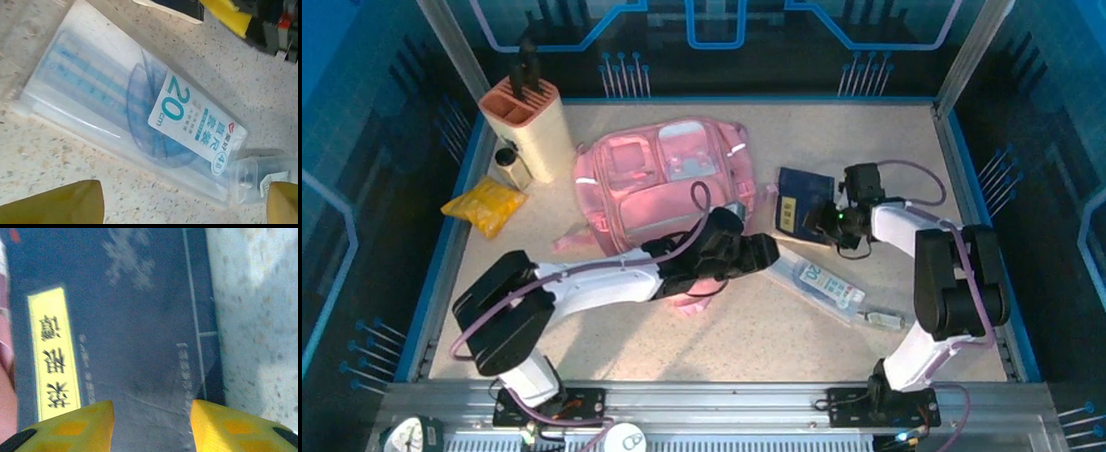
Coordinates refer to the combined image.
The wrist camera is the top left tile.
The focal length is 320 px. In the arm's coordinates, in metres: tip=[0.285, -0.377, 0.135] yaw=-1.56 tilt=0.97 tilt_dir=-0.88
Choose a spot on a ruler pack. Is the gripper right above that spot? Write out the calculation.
Ruler pack: at (133, 106)
Where the gripper would land: (23, 155)
Error right in the picture ≈ 0.076 m
Error up in the picture ≈ 0.027 m
Picture right, in the arm's axes = (cos(yaw), sin(yaw)) = (cos(-1.56), sin(-1.56)) = (0.011, -1.000)
Picture up, in the arm's axes = (-sin(yaw), cos(yaw)) = (1.000, 0.011)
Move = error right * picture right + error up * picture up = 0.076 * (0.011, -1.000) + 0.027 * (1.000, 0.011) = (0.028, -0.076) m
Goal = tip + move = (0.285, -0.377) + (0.028, -0.076) = (0.313, -0.453) m
Length of the move = sqrt(0.028^2 + (-0.076)^2) = 0.081 m
Lined up (within 0.02 m)? 0.081 >= 0.02, so no
